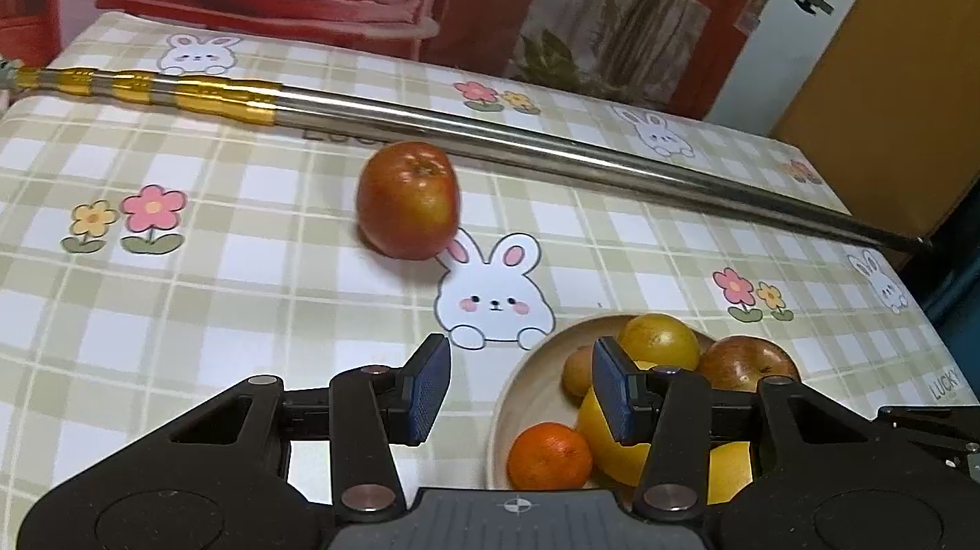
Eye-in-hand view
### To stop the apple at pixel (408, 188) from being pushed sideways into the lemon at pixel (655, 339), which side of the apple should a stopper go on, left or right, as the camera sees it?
right

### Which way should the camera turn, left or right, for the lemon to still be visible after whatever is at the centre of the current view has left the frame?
right

